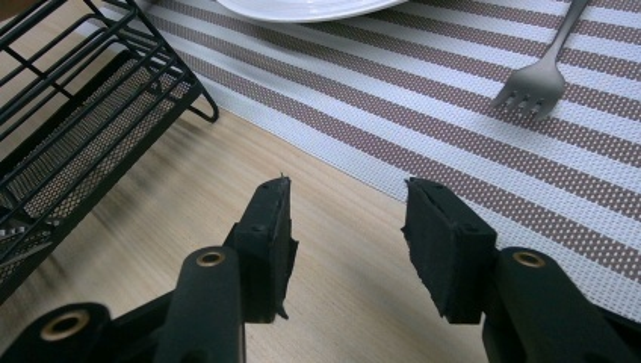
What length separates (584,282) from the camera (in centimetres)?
11.7

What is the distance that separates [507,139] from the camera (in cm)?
15.0

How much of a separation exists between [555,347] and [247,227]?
57 mm

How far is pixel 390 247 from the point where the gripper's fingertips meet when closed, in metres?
0.041

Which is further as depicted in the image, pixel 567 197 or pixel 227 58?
pixel 227 58

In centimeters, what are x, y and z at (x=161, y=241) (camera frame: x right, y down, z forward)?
(-8.3, 3.1, 17.1)

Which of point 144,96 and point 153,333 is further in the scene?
point 144,96

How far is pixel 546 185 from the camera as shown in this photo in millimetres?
136

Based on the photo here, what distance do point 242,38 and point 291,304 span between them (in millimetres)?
192

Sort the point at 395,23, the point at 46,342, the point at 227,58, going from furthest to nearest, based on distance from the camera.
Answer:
the point at 227,58 → the point at 395,23 → the point at 46,342

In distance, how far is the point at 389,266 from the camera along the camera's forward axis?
136 mm

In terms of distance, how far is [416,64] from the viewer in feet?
0.611

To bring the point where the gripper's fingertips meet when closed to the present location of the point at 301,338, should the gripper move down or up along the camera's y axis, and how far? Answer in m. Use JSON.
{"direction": "down", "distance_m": 0.056}

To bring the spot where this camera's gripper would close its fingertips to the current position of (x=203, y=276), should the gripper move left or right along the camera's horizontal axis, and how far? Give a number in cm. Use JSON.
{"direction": "left", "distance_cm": 3.1}

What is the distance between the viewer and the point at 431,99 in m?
0.172

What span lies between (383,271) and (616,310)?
7.9 cm

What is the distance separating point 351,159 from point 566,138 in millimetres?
96

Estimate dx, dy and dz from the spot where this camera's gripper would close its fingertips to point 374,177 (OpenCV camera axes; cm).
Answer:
(1.7, -0.8, 4.5)

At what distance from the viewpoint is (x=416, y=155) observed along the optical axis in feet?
0.519

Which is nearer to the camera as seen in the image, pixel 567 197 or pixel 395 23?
pixel 567 197

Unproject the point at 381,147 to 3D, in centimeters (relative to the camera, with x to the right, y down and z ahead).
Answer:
(3.1, -1.7, 16.5)

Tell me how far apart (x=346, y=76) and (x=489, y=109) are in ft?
0.263

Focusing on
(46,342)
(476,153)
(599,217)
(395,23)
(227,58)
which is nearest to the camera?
(46,342)

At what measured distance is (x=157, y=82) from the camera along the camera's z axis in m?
0.218

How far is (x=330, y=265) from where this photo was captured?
5.61 inches

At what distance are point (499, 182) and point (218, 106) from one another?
0.165 meters

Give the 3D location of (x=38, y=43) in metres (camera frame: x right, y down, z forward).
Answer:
(-0.278, -0.136, 0.323)
